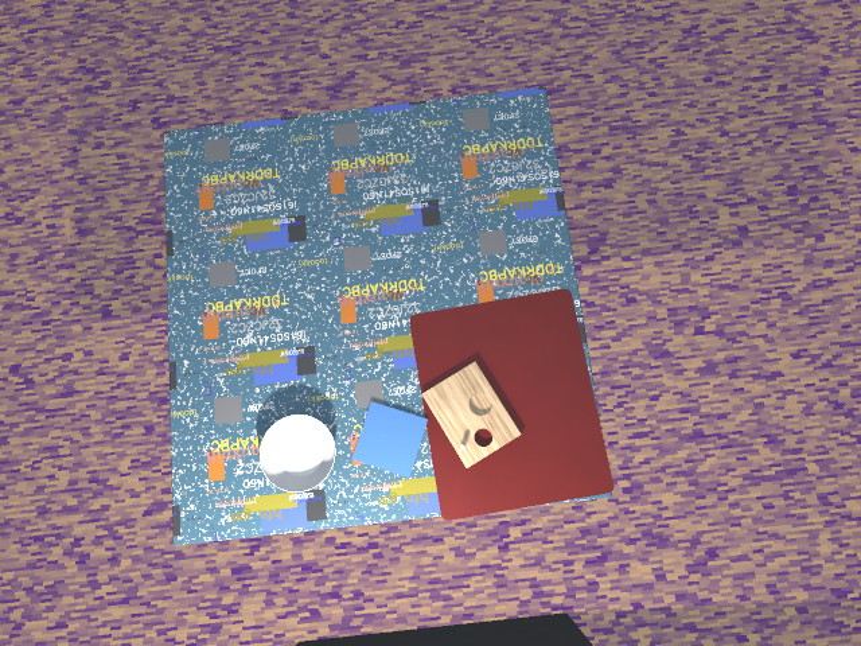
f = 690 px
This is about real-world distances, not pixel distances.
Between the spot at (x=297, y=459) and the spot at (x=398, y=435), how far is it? roughly 178 mm
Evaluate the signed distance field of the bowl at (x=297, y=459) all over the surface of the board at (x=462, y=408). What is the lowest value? roughly 168 mm
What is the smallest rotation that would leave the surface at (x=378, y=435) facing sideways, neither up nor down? roughly 90°
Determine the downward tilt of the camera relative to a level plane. roughly 77°
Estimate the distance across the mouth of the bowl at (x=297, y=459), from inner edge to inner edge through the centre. roughly 127 mm
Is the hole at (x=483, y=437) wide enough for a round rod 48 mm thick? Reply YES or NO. NO
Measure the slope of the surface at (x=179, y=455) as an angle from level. roughly 1°
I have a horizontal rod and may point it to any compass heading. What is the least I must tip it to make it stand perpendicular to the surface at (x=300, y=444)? roughly 90°
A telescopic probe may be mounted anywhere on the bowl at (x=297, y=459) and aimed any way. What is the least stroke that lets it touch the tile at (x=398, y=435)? roughly 35 mm
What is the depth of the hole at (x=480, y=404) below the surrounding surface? roughly 9 mm
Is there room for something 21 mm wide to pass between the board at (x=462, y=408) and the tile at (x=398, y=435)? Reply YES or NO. NO
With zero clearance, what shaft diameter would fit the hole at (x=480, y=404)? roughly 40 mm
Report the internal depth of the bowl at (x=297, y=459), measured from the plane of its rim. roughly 31 mm
